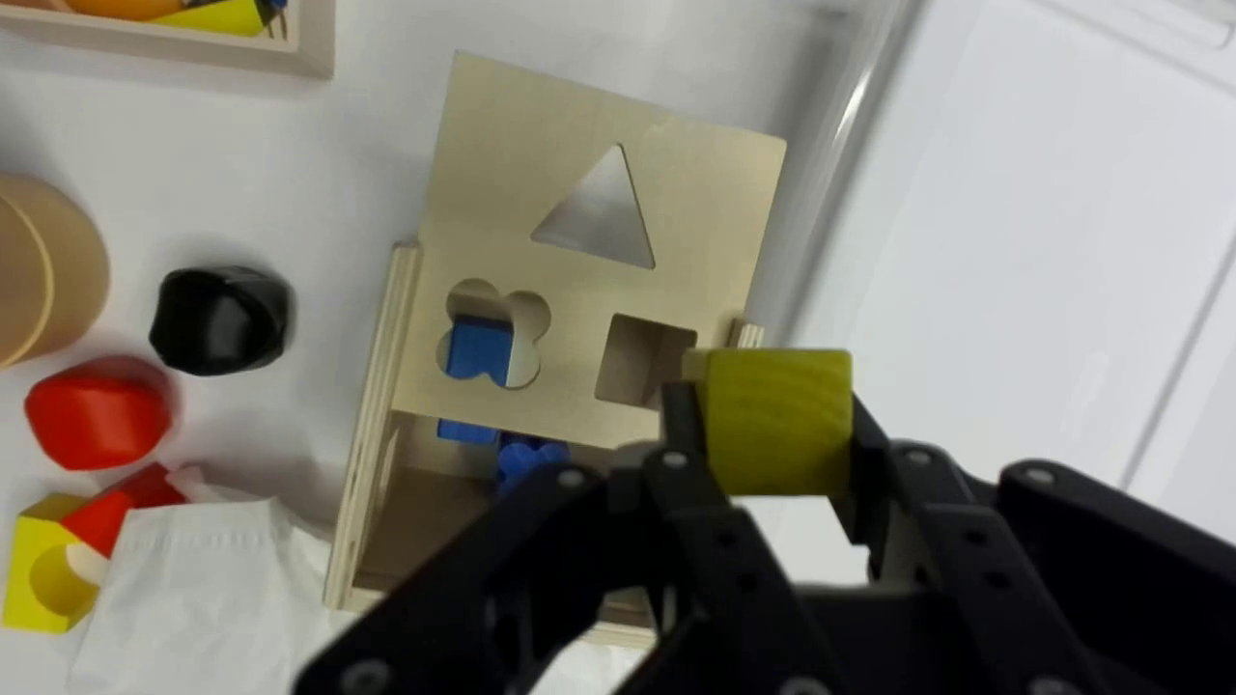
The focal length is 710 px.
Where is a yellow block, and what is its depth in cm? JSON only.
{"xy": [776, 425], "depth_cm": 14.6}
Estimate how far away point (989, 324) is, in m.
0.314
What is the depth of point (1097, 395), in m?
0.329
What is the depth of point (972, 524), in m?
0.100
